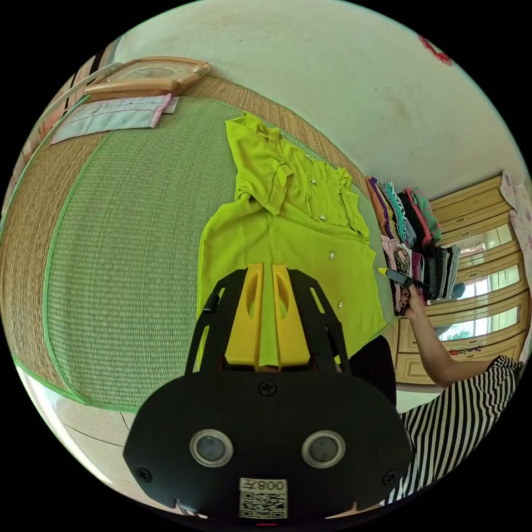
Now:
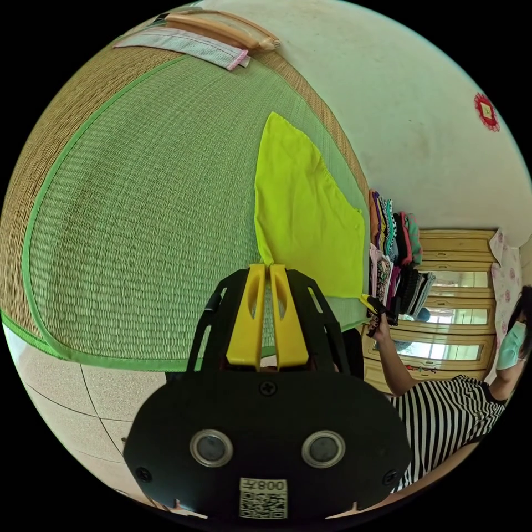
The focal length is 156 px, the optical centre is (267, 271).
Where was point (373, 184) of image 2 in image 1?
[367, 171]
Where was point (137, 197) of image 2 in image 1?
[102, 297]
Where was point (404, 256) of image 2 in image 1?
[423, 236]
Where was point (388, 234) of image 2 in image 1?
[397, 219]
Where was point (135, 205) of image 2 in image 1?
[102, 304]
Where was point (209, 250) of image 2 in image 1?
[165, 324]
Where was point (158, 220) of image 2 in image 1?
[120, 311]
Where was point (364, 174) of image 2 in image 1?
[355, 164]
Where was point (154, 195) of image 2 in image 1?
[112, 292]
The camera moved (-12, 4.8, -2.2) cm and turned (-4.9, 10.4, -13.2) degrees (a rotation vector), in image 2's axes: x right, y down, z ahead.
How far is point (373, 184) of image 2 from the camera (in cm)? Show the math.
In image 1: (367, 171)
Lens distortion: too large to triangulate
Estimated depth ≈ 102.3 cm
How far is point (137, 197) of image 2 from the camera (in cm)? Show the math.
In image 1: (102, 297)
Lens distortion: too large to triangulate
Estimated depth ≈ 11.9 cm
